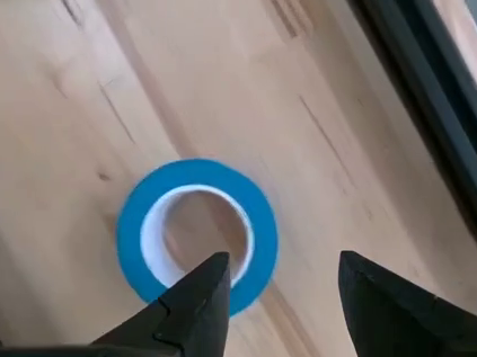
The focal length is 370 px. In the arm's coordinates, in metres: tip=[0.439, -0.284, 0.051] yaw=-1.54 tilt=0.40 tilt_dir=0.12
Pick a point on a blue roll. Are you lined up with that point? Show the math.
Blue roll: pixel (197, 239)
Spot straight below the gripper: (282, 251)
Offset right in the picture ≈ -0.036 m
Offset up in the picture ≈ 0.004 m
Picture right, in the arm's axes = (cos(yaw), sin(yaw)) = (cos(-1.54), sin(-1.54)) = (0.031, -1.000)
Picture up, in the arm's axes = (-sin(yaw), cos(yaw)) = (1.000, 0.031)
Move = offset right × picture right + offset up × picture up = -0.036 × (0.031, -1.000) + 0.004 × (1.000, 0.031) = (0.003, 0.036) m
Goal = tip + move = (0.439, -0.284) + (0.003, 0.036) = (0.442, -0.248) m
Distance to move = √(0.003² + 0.036²) = 0.036 m
Lined up (within 0.02 m)? 0.036 ≥ 0.02, so no
